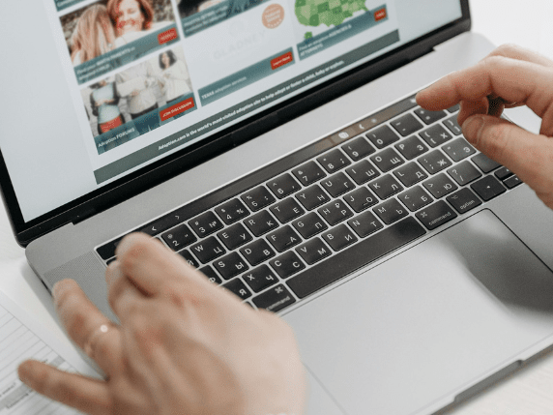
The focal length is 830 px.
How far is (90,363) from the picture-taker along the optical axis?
0.69 m

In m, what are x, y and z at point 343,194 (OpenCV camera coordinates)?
(0.06, -0.01, 0.76)

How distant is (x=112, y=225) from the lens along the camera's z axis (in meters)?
0.76

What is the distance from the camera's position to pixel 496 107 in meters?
0.78

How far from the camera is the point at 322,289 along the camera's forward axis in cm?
70

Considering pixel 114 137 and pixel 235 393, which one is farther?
pixel 114 137

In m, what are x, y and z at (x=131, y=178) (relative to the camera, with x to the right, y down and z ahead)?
(-0.13, -0.03, 0.77)

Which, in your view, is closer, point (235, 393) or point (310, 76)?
point (235, 393)

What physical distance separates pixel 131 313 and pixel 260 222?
0.16 metres

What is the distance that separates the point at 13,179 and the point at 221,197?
0.60ft

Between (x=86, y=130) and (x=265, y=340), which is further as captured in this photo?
(x=86, y=130)

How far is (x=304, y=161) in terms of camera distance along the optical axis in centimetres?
79

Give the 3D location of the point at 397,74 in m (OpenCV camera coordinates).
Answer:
(0.13, -0.14, 0.85)

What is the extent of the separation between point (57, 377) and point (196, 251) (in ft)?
0.53

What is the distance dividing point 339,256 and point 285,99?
0.61 ft

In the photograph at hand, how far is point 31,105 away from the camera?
0.70 metres

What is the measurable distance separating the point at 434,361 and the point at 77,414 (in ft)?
0.92

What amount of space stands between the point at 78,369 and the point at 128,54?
0.27 m

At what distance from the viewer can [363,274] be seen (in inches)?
27.8

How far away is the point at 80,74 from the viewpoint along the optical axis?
706 mm

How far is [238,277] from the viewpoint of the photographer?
71 cm
